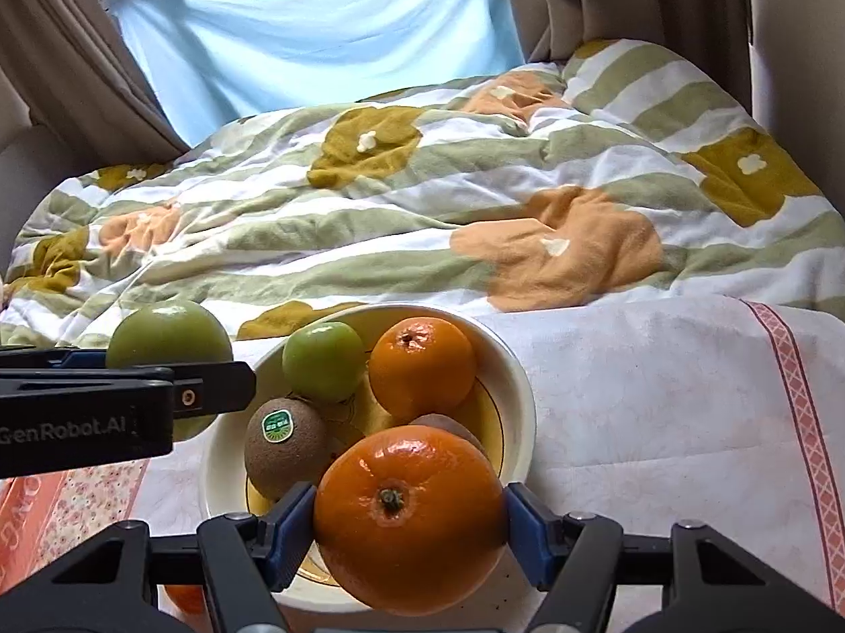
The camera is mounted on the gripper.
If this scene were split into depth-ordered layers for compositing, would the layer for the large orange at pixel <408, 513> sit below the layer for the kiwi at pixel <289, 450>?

no

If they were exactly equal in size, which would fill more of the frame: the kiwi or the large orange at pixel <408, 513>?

the large orange

